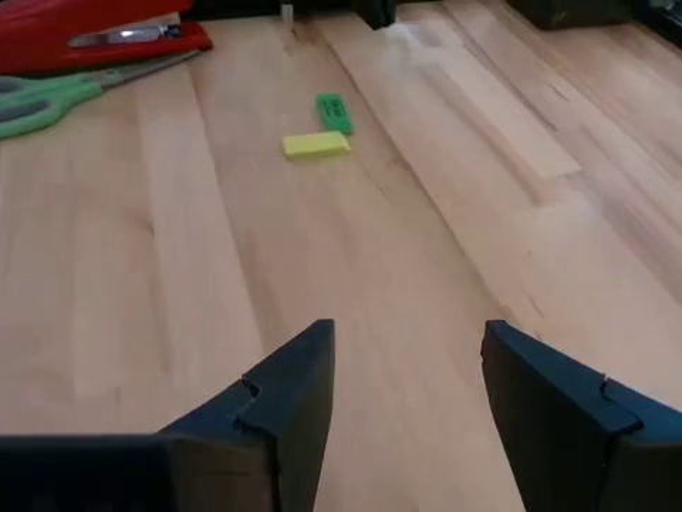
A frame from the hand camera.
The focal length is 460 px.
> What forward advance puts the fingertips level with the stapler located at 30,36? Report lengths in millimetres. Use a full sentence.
For the fingertips to be even with the stapler located at 30,36, the arm must advance 300 mm.
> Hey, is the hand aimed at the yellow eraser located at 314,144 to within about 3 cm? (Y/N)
N.
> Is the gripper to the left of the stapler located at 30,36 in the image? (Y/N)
N.
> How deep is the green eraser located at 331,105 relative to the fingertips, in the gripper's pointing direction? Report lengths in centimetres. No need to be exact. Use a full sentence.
In the gripper's forward direction, the gap from the tips to the green eraser located at 331,105 measures 31 cm.
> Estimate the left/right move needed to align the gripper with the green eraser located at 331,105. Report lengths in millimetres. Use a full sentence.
Seen from the wrist camera, the green eraser located at 331,105 is offset from the fingertips by 43 mm to the left.
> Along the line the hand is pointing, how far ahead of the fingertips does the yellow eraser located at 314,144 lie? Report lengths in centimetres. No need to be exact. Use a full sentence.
The approach depth from the fingertips to the yellow eraser located at 314,144 is about 26 cm.
